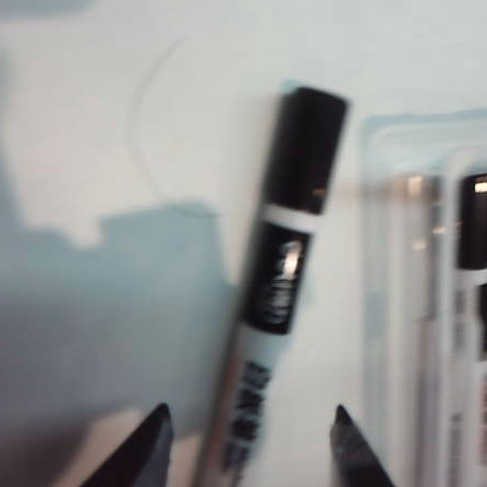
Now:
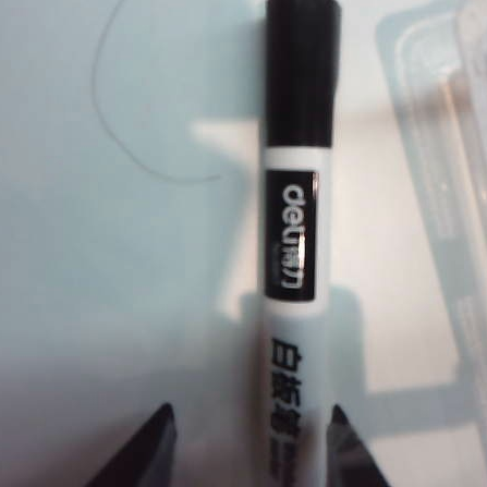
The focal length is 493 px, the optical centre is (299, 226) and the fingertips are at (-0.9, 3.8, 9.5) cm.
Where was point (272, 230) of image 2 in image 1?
[264, 273]
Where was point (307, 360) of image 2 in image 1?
[274, 381]
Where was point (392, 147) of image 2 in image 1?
[353, 216]
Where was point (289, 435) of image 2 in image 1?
[246, 440]
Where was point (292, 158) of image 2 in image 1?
[291, 219]
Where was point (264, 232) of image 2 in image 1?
[252, 271]
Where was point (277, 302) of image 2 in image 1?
[257, 332]
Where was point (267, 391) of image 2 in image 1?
[231, 403]
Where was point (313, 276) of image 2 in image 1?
[290, 315]
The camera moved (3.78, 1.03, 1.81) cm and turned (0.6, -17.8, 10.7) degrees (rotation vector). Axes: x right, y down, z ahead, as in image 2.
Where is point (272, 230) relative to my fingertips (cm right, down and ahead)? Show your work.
Same point in image 1: (264, 273)
Lens distortion: small
Corrected for the turn = (264, 273) rotated by (-0.6, 17.8, -10.7) degrees = (429, 271)
Parallax in x = 429 - 272 = 157 px
Pixels from centre = 429 - 299 = 130 px
Depth = (focal length * move right - pixels from centre * move ahead) / parallax = (493 * 3.78 - 130 * 1.81) / 157 = (1863.54 - 235.3) / 157 = 1628.24 / 157 = 10.4 cm
Right of the camera = (x - centre x) * depth / focal length = (272 - 299) * 10.4 / 493 = -0.6 cm
Down from the camera = (y - centre y) * depth / focal length = (230 - 226) * 10.4 / 493 = 0.1 cm
From the fingertips = (right, down, depth) - fingertips = (-0.6, 0.1, 10.4) - (-0.9, 3.8, 9.5) = (0.3, -3.7, 0.9) cm
Between the fingers? no
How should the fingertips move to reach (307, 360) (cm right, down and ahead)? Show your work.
Same point in image 1: (274, 381)
Lens distortion: small
Corrected for the turn = (274, 381) rotated by (-0.6, 17.8, -10.7) degrees = (461, 381)
Parallax in x = 461 - 307 = 154 px
Pixels from centre = 461 - 299 = 162 px
Depth = (focal length * move right - pixels from centre * move ahead) / parallax = (493 * 3.78 - 162 * 1.81) / 154 = (1863.54 - 293.22) / 154 = 1570.32 / 154 = 10.2 cm
Right of the camera = (x - centre x) * depth / focal length = (307 - 299) * 10.2 / 493 = 0.2 cm
Down from the camera = (y - centre y) * depth / focal length = (360 - 226) * 10.2 / 493 = 2.8 cm
From the fingertips = (right, down, depth) - fingertips = (0.2, 2.8, 10.2) - (-0.9, 3.8, 9.5) = (1.1, -1.0, 0.7) cm
Between the fingers? maybe
